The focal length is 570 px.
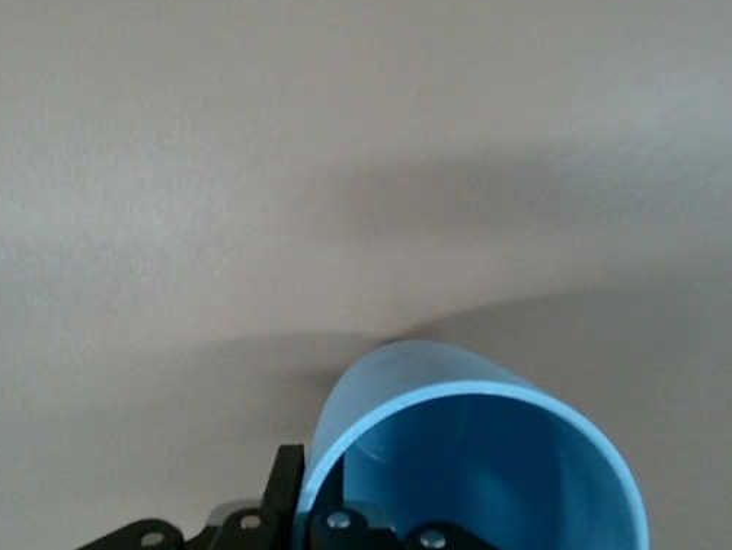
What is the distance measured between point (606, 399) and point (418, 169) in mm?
119

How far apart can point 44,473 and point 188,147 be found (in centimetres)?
14.7

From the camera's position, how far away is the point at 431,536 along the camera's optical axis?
112 mm

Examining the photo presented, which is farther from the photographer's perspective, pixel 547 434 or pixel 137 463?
pixel 137 463

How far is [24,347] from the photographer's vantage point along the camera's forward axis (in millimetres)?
220

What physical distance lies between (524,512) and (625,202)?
0.122m

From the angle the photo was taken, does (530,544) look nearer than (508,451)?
Yes

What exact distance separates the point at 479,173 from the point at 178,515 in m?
0.185

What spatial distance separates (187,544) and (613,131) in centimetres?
20.0

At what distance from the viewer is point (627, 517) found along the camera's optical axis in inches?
5.32

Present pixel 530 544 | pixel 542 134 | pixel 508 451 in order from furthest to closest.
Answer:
pixel 542 134, pixel 508 451, pixel 530 544

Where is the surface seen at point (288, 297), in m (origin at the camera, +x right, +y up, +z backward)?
(-0.030, -0.009, -0.221)

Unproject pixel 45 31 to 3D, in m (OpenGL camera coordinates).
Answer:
(-0.120, 0.091, -0.207)

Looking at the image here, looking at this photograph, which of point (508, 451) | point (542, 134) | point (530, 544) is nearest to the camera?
point (530, 544)

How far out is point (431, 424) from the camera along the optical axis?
0.729 ft

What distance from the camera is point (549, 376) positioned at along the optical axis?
228 millimetres

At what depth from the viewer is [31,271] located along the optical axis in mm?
216

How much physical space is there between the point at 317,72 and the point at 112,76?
0.254 ft

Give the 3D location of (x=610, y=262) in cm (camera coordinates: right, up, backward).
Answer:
(9.5, 0.5, -22.3)

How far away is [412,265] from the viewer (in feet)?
0.724

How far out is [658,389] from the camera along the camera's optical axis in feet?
0.753

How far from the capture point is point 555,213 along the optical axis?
220mm

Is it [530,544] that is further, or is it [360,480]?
[360,480]
